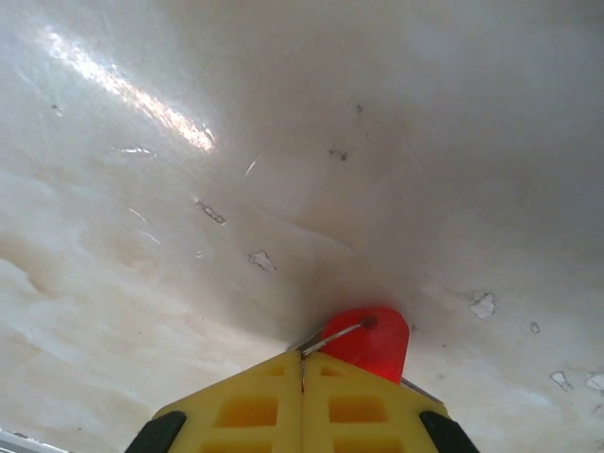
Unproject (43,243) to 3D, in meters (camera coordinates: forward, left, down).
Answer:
(0.086, 0.061, 0.003)

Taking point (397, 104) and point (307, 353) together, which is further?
point (307, 353)

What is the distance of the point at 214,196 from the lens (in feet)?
0.254

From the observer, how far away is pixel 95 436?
13.3cm

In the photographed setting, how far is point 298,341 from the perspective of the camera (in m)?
0.100

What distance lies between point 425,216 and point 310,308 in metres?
0.036

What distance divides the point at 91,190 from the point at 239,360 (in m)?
0.060

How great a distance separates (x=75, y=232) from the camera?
84 mm

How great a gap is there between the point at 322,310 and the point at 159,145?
0.054 m

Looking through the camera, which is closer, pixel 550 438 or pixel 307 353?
pixel 307 353

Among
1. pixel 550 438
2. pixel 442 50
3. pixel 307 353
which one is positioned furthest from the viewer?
pixel 550 438

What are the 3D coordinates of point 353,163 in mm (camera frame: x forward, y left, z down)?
(72, -10, -13)

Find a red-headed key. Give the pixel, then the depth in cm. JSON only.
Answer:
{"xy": [368, 343], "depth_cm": 8.8}

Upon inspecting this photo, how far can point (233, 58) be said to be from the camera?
0.206 feet

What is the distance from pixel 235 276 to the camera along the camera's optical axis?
0.089 meters

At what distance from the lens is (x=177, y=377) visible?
0.366 feet

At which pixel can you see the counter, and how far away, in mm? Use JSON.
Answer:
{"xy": [190, 189], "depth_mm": 77}

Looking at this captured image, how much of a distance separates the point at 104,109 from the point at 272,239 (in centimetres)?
4.1

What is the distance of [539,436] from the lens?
0.119 metres
